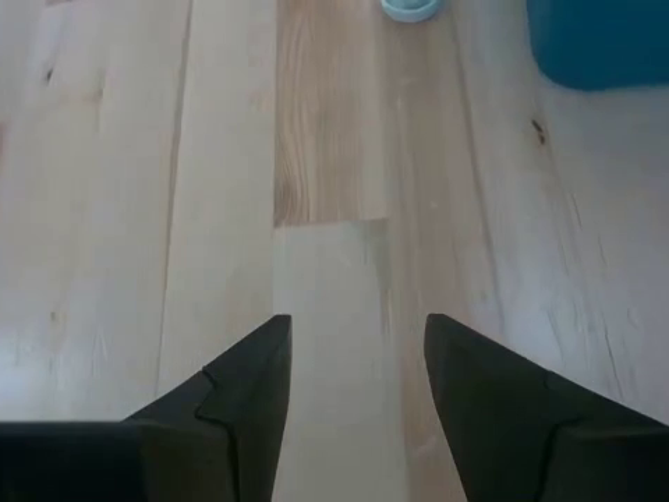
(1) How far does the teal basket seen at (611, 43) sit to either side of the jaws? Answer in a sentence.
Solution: The off-center distance of the teal basket seen at (611, 43) from the gripper centerline is 85 mm to the right.
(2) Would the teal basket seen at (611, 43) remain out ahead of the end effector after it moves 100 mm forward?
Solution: no
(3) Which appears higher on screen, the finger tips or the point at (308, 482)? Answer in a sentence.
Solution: In the frame, the finger tips appear higher than the point at (308, 482).
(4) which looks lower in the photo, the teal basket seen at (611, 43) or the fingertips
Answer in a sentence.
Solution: In the photo, the fingertips appear lower than the teal basket seen at (611, 43).
